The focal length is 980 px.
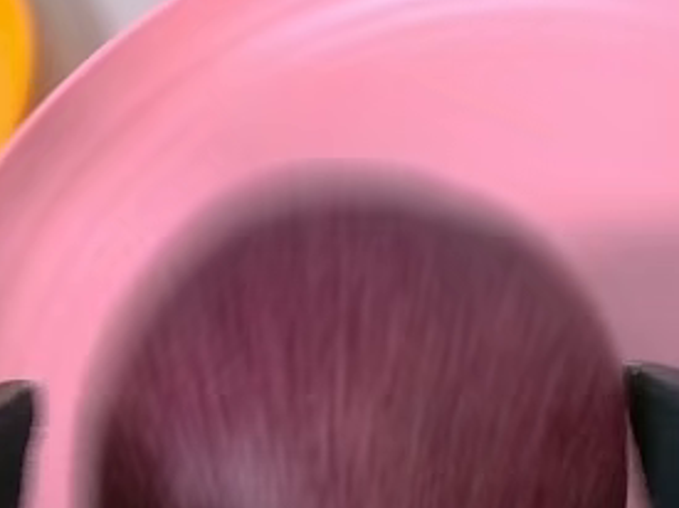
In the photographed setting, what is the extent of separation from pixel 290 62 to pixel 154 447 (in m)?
0.145

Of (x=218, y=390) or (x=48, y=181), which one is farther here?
(x=48, y=181)

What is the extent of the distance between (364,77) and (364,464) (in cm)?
14.0

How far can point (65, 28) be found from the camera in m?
0.273

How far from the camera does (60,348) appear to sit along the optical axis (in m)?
0.193

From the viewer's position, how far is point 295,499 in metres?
0.081

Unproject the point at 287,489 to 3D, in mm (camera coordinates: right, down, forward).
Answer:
(-4, 20, 82)

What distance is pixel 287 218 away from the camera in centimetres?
9.7

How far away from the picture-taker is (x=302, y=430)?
0.274ft

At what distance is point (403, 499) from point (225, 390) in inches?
0.73

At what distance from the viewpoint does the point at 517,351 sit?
8.9 centimetres

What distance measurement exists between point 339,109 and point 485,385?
130 mm

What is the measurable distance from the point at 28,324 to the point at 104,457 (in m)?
0.113

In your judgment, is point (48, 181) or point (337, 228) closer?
point (337, 228)

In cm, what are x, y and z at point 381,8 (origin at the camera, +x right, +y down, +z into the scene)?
(0.9, -5.3, 21.9)

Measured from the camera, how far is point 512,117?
7.57 inches

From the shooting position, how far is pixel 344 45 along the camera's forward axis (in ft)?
0.714

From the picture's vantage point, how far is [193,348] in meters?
0.091

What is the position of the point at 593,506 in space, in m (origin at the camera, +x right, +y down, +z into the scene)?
(0.023, 0.023, 0.090)

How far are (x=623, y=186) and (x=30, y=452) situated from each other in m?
0.119
